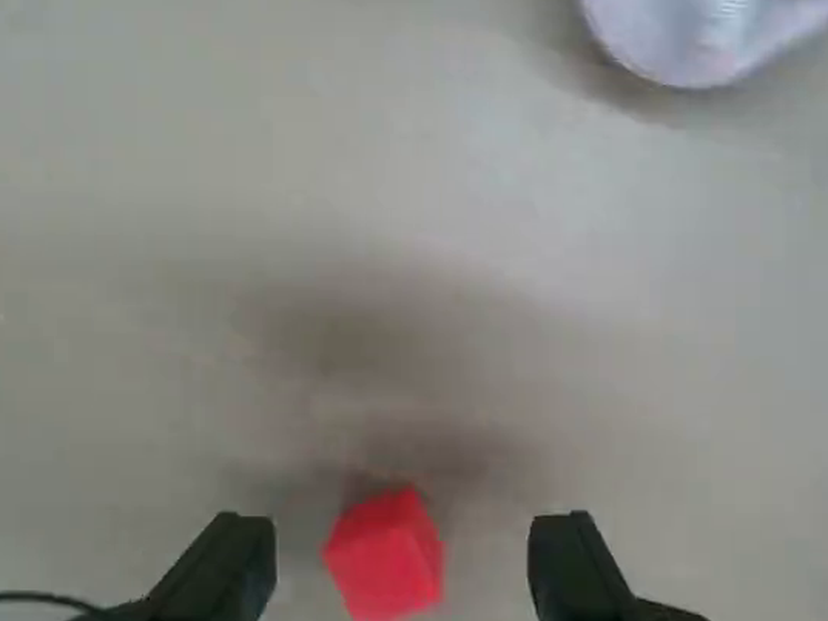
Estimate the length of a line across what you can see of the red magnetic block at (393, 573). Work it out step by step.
Physical span ≈ 4.7 cm
Opposite edges: (361, 504), (411, 612)
Apparent span = √((411 − 361)² + (612 − 504)²) = 119 px
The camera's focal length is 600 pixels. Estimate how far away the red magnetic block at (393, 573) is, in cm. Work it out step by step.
Depth = focal length × physical span ÷ apparent span = 600 × 4.7 ÷ 119 = 23.7 cm
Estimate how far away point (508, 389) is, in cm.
24.5
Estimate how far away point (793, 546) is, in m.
0.254
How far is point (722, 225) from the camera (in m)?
0.232
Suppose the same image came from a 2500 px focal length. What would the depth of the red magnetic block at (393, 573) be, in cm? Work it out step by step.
Depth = focal length × physical span ÷ apparent span = 2500 × 4.7 ÷ 119 = 98.7 cm
